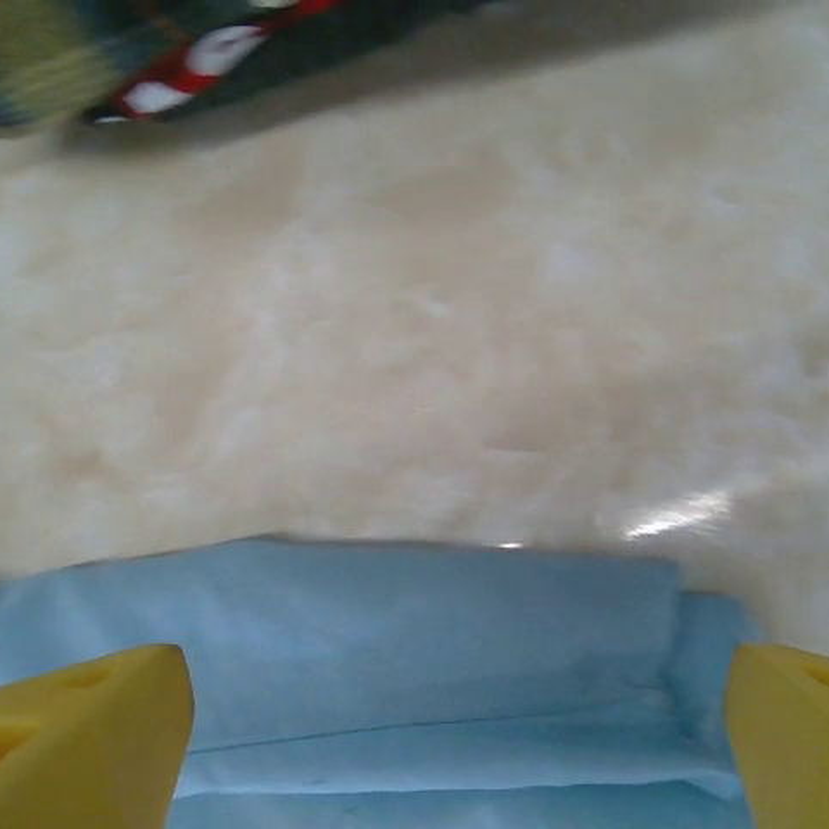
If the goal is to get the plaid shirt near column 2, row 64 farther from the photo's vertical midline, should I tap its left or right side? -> right
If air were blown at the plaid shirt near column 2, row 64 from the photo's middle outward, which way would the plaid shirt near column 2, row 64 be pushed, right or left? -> left
